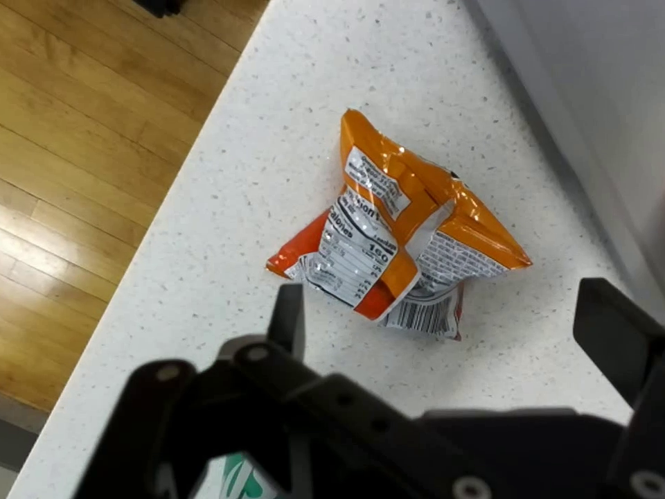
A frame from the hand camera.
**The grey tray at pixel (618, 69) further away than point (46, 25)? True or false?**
False

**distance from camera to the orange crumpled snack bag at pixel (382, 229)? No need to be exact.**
230 mm

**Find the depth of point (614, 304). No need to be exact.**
137 mm

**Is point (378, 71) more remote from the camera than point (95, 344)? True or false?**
False

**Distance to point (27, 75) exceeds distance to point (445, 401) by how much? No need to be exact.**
747 mm

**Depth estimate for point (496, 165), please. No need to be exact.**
277 mm

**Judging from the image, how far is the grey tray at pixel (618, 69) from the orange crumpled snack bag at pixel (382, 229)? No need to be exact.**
152 mm

